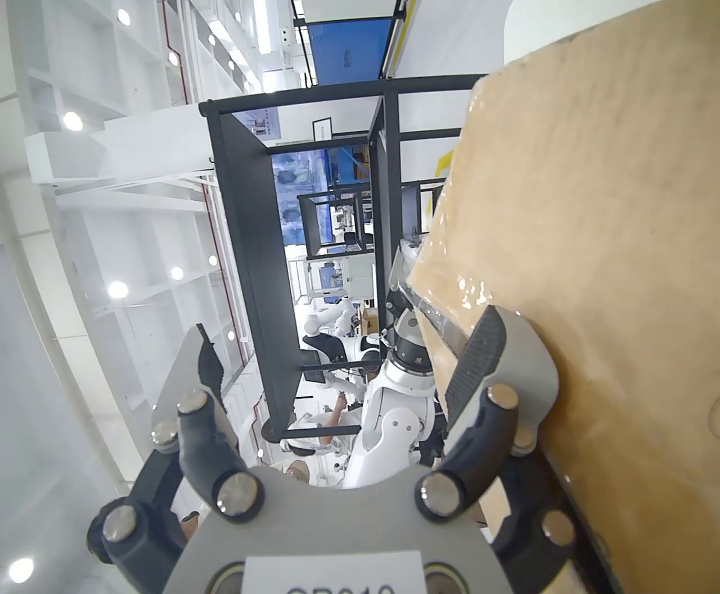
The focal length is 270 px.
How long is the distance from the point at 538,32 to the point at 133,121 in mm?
4362

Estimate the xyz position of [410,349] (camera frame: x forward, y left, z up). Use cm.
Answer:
(33.6, -7.2, -6.8)

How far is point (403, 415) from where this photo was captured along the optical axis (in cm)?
35.4

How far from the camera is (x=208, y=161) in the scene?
3.201 metres

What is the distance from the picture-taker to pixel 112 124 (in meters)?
3.059

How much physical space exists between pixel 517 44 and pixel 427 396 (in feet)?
1.559

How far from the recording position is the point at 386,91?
46.3cm

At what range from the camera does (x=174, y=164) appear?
3210 mm

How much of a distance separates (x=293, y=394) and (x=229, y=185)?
58.4 centimetres

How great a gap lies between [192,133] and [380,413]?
390.2 centimetres

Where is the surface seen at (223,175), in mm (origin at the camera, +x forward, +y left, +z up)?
(530, 258, 238)

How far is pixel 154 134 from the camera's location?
121.32 inches

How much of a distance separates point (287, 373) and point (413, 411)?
0.495m

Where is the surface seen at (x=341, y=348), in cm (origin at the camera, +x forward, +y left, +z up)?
(155.2, 6.9, -30.9)

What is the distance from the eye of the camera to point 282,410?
27.40 inches

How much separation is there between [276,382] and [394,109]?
0.645 metres

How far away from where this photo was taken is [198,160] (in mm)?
3186

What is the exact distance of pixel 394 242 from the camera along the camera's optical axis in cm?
53.8
